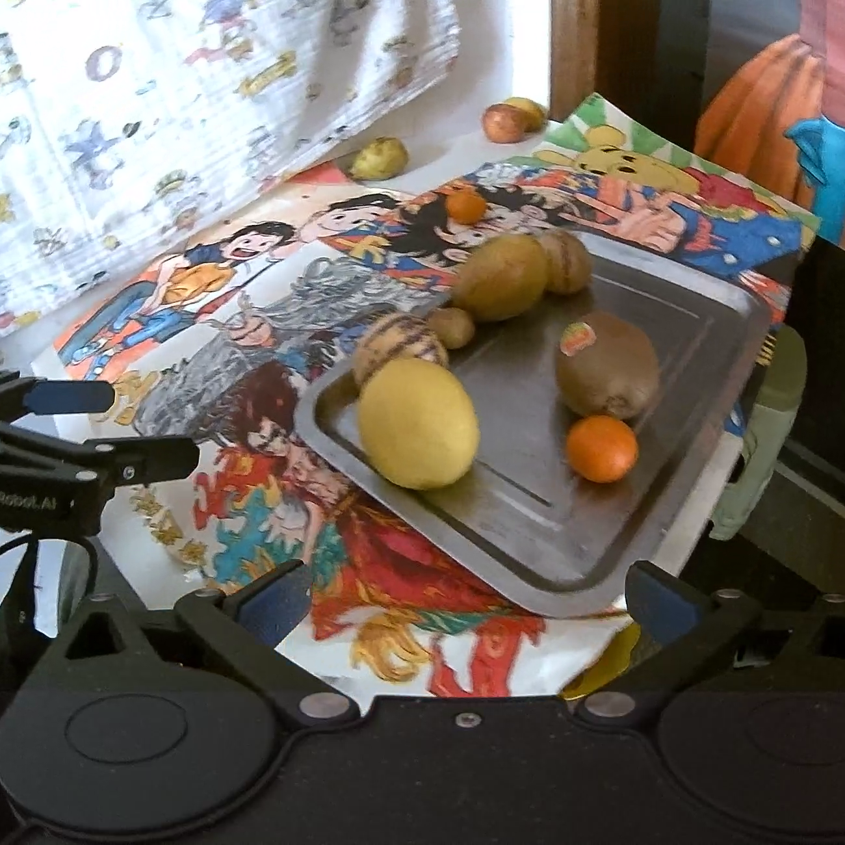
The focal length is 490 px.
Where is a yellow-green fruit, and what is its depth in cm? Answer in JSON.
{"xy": [417, 420], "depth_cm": 20.7}
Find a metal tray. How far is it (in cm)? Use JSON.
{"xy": [554, 541], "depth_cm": 21.7}
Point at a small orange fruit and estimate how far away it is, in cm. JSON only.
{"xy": [464, 207], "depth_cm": 40.4}
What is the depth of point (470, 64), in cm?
54.0
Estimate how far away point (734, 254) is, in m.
0.35
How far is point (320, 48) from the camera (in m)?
0.36
